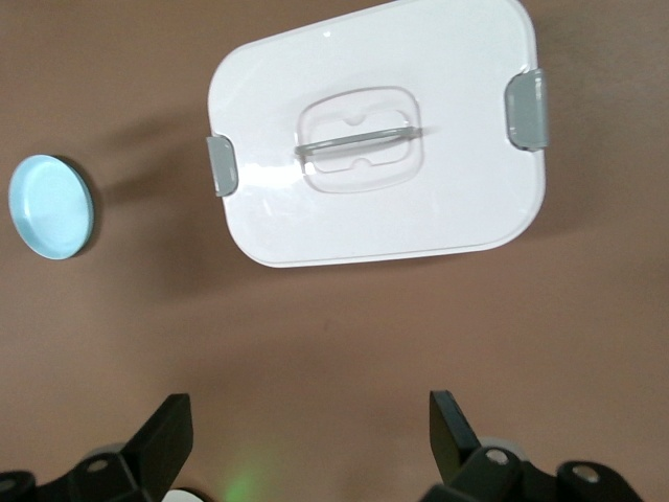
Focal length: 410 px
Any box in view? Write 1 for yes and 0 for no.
1
